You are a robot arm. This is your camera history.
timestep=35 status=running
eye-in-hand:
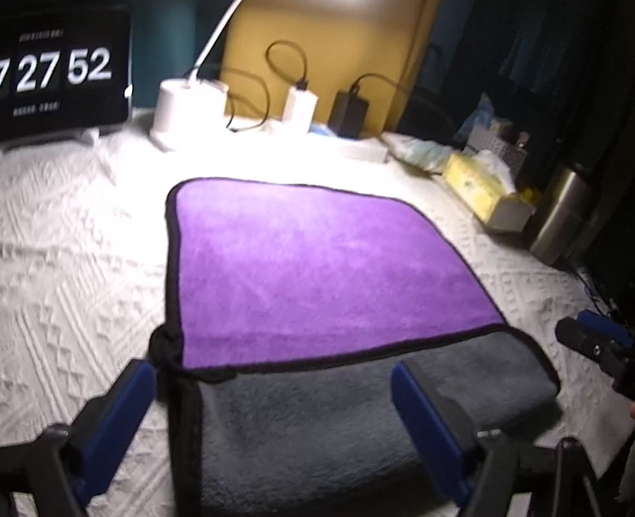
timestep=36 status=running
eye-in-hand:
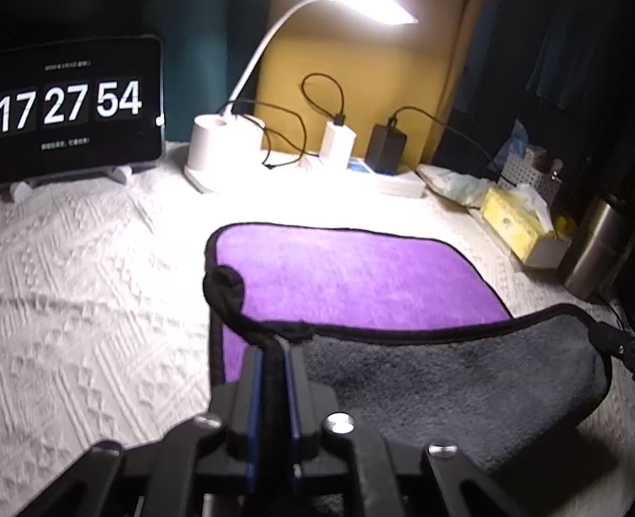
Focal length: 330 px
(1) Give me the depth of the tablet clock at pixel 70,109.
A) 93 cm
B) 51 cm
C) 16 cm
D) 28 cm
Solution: D)
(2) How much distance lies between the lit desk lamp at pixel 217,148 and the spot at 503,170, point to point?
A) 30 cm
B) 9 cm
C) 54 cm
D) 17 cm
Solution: C)
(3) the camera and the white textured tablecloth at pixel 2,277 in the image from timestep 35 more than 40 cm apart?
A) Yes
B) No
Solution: B)
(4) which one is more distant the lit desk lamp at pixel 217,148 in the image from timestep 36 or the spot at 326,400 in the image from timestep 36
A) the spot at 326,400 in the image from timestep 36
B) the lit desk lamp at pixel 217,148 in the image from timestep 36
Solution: B)
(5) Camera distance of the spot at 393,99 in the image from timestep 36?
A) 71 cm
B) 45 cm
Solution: B)
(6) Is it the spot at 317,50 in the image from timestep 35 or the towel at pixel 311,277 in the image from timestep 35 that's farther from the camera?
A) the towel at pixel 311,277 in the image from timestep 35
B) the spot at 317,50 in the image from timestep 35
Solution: B)
